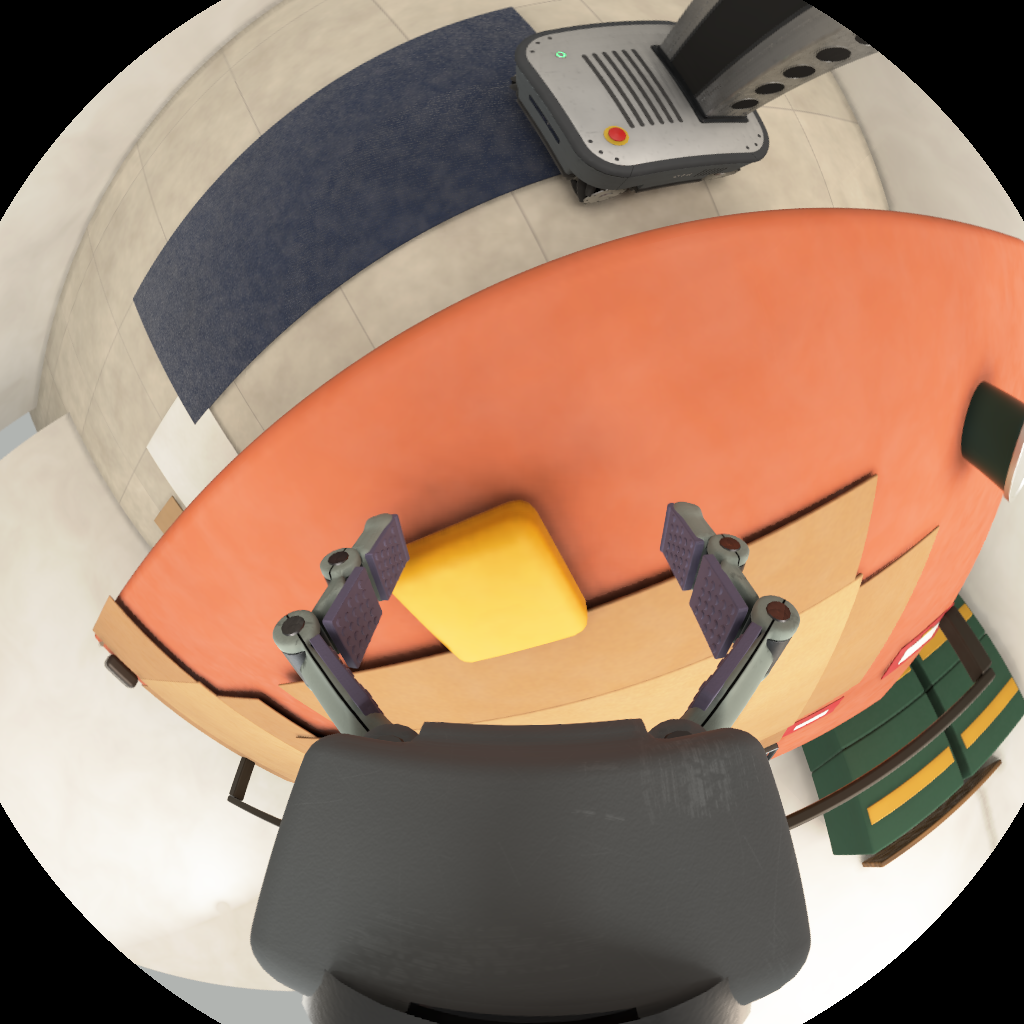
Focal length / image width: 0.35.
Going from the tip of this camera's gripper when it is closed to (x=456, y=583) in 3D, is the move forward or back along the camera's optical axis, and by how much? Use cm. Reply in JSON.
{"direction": "forward", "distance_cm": 4.8}

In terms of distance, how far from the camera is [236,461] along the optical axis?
19.2 centimetres

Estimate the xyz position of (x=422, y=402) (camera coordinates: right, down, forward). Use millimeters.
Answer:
(-45, -55, 167)

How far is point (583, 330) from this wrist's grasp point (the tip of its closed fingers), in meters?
0.094

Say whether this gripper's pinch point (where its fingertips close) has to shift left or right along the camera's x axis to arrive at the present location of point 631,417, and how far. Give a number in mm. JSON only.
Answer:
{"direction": "right", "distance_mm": 52}

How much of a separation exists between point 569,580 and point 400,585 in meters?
0.097

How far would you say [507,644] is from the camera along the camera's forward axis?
0.714ft

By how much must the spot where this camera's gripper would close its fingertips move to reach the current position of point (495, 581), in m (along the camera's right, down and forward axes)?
(-0.017, 0.029, 0.046)

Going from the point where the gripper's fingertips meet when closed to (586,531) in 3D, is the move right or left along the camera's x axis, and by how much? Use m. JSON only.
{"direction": "right", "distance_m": 0.036}

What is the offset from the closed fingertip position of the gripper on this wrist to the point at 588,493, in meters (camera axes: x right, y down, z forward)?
(0.034, -0.018, 0.055)

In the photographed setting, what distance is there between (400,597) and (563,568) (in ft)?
0.315

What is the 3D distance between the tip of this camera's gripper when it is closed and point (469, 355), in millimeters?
87

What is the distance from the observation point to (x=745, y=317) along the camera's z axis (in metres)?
0.134

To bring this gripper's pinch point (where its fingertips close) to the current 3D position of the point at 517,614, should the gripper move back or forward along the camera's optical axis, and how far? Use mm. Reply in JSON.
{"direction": "forward", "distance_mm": 61}

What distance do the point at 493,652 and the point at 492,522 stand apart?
0.099 m

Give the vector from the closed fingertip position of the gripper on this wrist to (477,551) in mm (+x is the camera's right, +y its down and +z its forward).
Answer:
(-26, 12, 37)

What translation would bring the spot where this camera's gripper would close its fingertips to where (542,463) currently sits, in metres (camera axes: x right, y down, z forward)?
(0.008, -0.033, 0.046)

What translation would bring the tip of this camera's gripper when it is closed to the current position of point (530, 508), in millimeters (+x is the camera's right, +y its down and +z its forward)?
(1, -9, 44)

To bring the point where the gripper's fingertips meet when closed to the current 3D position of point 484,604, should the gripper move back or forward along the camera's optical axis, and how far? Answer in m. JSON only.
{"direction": "forward", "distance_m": 0.056}

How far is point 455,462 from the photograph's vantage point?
0.610 ft
